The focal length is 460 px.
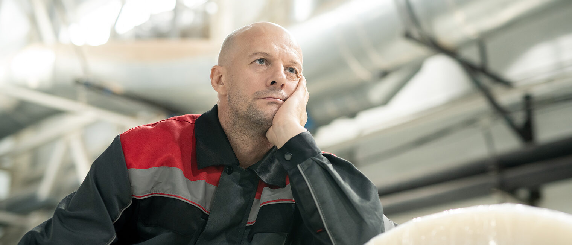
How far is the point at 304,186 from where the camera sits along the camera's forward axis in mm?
1167

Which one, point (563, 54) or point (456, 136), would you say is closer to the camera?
point (563, 54)

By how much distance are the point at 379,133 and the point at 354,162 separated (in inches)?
38.5

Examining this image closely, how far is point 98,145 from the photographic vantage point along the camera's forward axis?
5.08m

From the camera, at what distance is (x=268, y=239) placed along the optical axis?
1.29 m

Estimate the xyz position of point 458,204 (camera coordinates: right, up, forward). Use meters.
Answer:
(1.44, -0.69, 3.83)

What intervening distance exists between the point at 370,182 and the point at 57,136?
14.5ft

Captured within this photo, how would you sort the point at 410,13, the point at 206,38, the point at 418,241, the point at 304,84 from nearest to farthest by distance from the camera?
the point at 418,241, the point at 304,84, the point at 410,13, the point at 206,38

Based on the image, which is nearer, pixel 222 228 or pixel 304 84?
pixel 222 228

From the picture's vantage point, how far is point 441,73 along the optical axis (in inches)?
157

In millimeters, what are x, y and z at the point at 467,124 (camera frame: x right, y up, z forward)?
(1533, -19, 3861)

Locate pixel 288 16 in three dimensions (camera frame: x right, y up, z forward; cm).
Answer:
(3, 99, 429)

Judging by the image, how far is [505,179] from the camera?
3.24 meters

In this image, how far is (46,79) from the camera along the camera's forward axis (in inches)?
161

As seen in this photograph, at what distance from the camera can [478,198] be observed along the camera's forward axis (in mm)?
3723

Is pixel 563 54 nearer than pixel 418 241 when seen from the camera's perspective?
No

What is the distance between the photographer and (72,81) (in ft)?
13.4

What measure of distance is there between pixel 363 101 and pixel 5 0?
14.8 ft

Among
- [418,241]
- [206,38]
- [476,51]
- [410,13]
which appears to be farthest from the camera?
[206,38]

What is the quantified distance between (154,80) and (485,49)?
276 centimetres

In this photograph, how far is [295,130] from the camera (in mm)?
1262

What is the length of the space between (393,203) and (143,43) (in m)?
2.66

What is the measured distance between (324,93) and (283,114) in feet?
7.50
